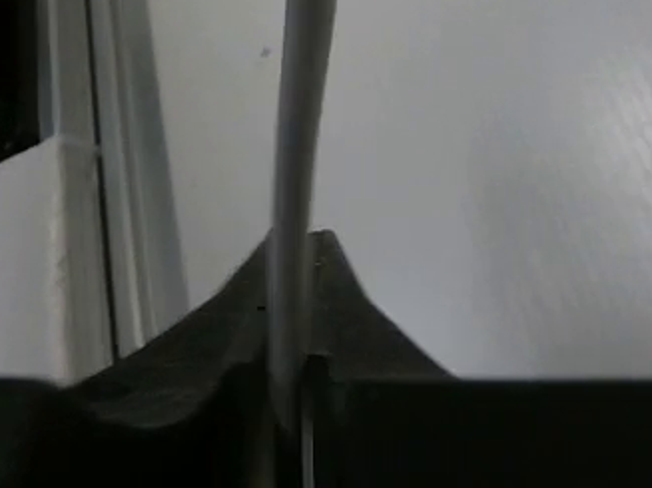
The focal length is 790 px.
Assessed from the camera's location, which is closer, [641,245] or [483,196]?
[641,245]

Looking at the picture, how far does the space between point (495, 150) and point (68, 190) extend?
15.7cm

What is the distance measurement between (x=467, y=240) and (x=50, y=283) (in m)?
0.144

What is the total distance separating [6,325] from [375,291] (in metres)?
0.135

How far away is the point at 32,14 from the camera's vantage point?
1.081 ft

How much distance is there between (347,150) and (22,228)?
0.420 ft

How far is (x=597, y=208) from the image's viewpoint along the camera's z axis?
0.640 ft

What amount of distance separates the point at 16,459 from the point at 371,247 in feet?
0.627

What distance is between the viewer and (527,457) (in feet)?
0.107

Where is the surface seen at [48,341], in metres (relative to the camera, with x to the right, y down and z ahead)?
(-0.090, 0.031, 0.260)

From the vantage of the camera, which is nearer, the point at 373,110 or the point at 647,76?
the point at 647,76

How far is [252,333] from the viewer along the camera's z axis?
95 millimetres

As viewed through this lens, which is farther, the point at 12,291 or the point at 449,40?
the point at 12,291

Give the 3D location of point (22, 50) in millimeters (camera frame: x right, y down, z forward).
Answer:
(-128, -81, 322)

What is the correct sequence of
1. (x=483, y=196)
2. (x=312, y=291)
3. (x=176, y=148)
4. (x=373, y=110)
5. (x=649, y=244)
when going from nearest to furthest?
1. (x=312, y=291)
2. (x=649, y=244)
3. (x=483, y=196)
4. (x=373, y=110)
5. (x=176, y=148)

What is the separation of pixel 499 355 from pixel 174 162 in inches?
5.19

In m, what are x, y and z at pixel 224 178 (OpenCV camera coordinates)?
(-0.033, -0.022, 0.257)

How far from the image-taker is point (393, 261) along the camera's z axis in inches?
8.57

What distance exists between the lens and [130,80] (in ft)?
0.974

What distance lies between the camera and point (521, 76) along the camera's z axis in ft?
0.708

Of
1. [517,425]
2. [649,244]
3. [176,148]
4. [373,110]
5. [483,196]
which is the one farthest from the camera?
[176,148]

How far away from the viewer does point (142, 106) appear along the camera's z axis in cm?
28.8

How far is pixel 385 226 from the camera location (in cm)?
22.2
